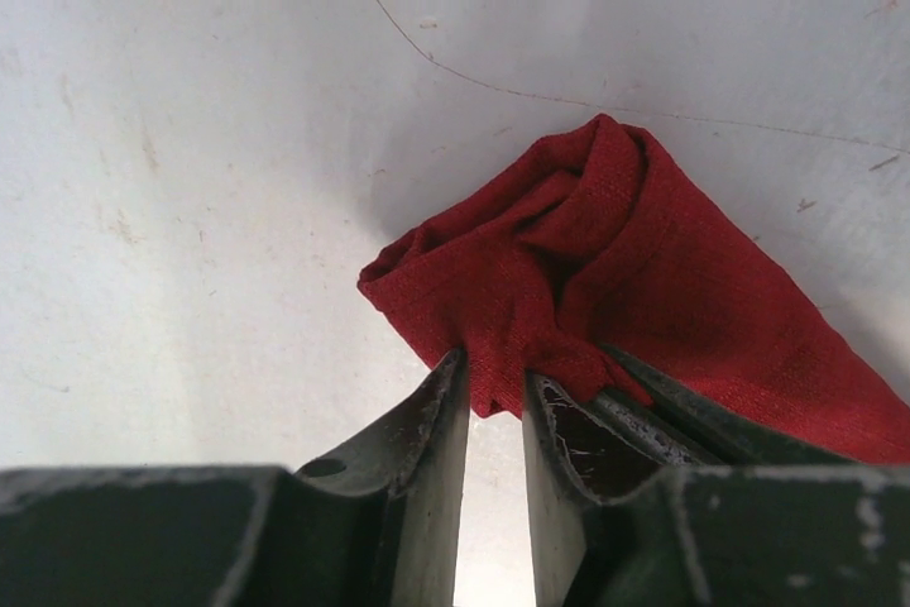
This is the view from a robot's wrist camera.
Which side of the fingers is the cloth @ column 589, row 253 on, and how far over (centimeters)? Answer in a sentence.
Laterally, the cloth @ column 589, row 253 lies away from the gripper tips by 2.3 centimeters to the right.
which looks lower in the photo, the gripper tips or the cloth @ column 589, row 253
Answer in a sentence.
The gripper tips are lower in the photo.
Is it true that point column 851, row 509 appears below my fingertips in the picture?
Yes.
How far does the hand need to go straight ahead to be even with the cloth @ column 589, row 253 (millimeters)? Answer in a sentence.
Looking down the gripper's axis, the fingertips are behind the cloth @ column 589, row 253 by 9 millimeters.
